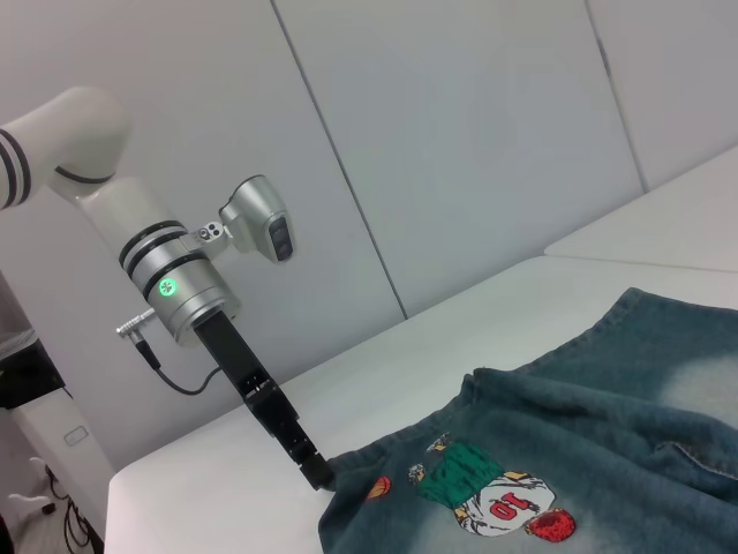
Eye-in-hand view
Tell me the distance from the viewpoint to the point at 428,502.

Approximately 464mm

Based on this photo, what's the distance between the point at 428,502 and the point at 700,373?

Approximately 206mm

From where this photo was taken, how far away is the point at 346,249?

Approximately 869mm

